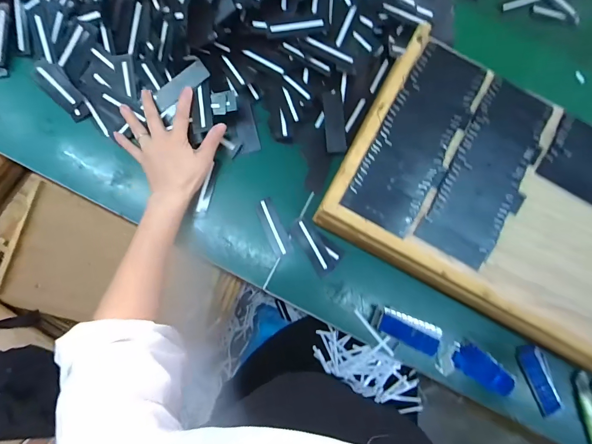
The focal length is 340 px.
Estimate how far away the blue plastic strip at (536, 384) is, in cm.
49.6
